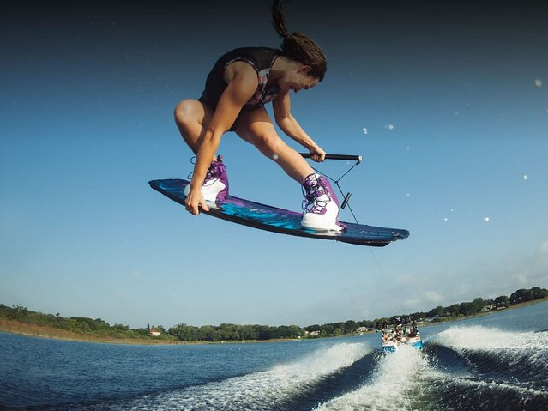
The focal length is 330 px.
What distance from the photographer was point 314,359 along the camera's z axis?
3348 centimetres

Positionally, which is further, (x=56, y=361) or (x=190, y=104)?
(x=56, y=361)

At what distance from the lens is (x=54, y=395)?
18.8 m

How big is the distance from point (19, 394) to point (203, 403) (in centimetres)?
1130

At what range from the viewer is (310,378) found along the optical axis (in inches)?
771

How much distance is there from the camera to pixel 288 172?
3250 millimetres

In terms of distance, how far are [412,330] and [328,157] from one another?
3380 centimetres

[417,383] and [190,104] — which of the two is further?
[417,383]

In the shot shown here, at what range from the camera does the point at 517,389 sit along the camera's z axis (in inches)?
401

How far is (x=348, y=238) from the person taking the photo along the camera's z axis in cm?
302

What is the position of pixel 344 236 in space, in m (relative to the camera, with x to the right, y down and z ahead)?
(0.64, 0.28, 3.03)

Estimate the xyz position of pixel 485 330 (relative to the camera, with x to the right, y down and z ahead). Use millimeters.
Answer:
(21670, 12749, 33238)

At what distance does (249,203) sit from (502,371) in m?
16.4

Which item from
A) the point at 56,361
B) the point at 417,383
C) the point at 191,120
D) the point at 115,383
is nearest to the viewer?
the point at 191,120

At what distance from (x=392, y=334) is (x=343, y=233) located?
32.1 meters

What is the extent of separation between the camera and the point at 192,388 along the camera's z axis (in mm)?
19127

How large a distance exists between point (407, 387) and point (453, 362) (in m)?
7.49

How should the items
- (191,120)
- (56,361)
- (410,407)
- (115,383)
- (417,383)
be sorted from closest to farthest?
(191,120) → (410,407) → (417,383) → (115,383) → (56,361)

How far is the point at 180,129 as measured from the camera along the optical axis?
9.30 ft

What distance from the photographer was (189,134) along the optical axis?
9.19 ft

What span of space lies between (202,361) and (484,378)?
4220 cm

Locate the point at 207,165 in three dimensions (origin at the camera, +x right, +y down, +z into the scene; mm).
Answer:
(-473, -294, 2411)

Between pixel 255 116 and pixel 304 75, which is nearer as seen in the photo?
pixel 304 75
